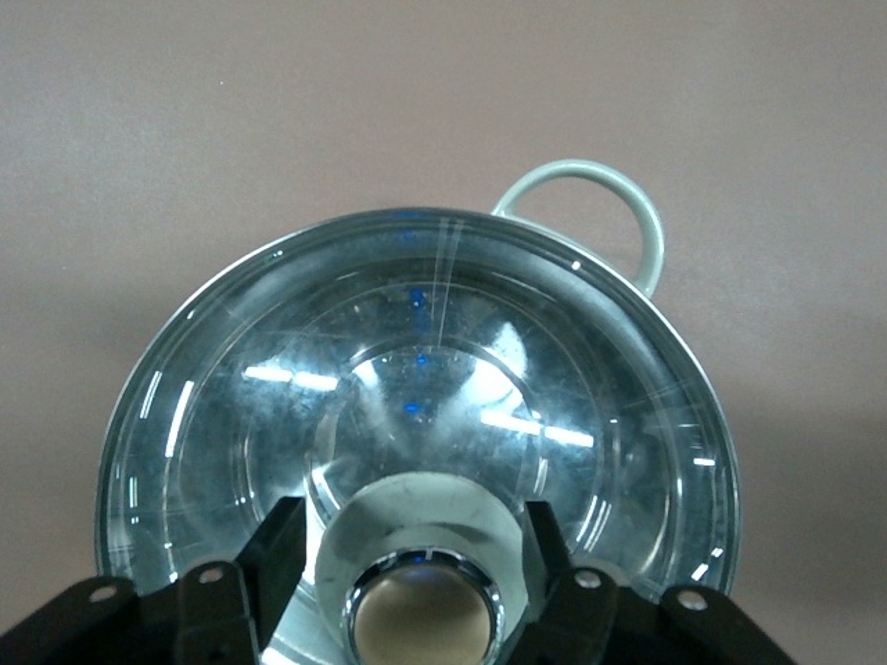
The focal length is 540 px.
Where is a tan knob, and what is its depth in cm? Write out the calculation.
Position in the image: (423, 615)
Edge pixels: (354, 613), (491, 613)
Apparent size = 491 − 354 = 137 px
Real size ≈ 3.6 cm
Distance = focal length × real size / apparent size = 540 × 3.6 / 137 = 14.2 cm
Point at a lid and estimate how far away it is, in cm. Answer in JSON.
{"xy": [417, 360], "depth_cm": 25.4}
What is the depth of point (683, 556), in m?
0.215
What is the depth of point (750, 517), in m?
0.347
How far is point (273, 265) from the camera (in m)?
0.190
